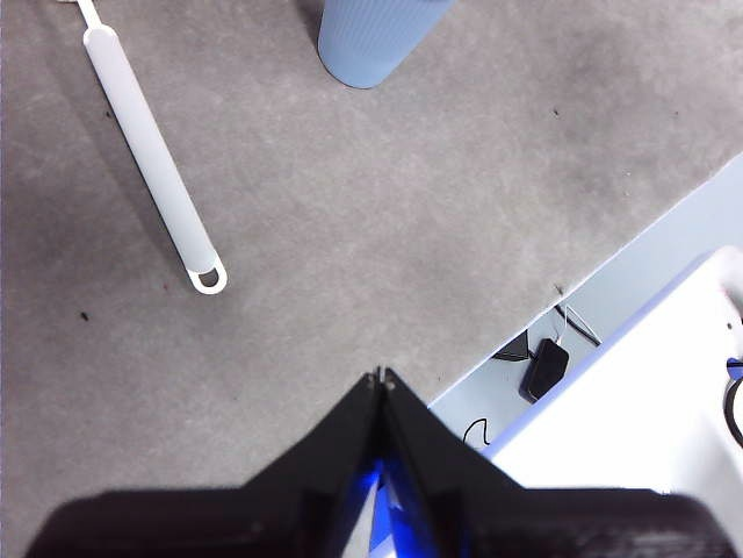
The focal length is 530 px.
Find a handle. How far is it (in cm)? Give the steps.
Location: (101, 43)
Edge pixels: (93, 27), (215, 292)
Apparent size = √((215 - 93)² + (292 - 27)²) = 292 px
True size ≈ 16.4 cm
Distance from the camera = focal length · true size / apparent size = 530 · 16.4 / 292 = 29.8 cm
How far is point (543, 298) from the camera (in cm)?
39.5
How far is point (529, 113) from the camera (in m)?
0.445
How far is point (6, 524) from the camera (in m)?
0.245
